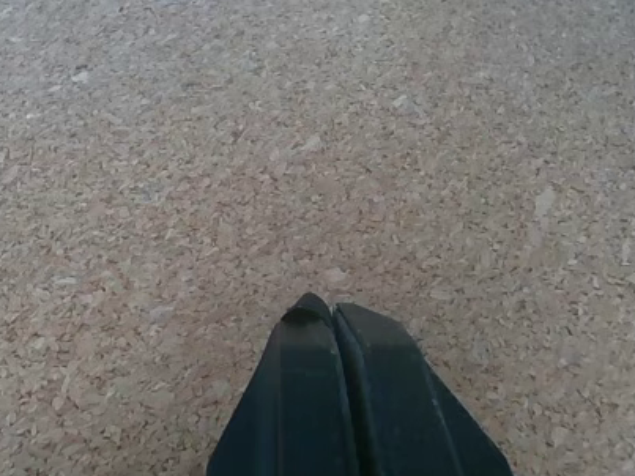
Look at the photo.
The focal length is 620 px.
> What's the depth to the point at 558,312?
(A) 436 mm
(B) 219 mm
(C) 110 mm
(C) 110 mm
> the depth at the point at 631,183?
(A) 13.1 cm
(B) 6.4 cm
(A) 13.1 cm
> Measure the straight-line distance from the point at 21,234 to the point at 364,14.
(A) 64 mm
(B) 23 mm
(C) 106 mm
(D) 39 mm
(C) 106 mm
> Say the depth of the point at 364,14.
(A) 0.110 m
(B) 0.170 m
(B) 0.170 m
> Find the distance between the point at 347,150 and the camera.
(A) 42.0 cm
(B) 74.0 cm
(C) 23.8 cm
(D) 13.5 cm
(D) 13.5 cm
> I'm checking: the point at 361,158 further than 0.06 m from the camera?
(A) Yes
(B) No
(A) Yes
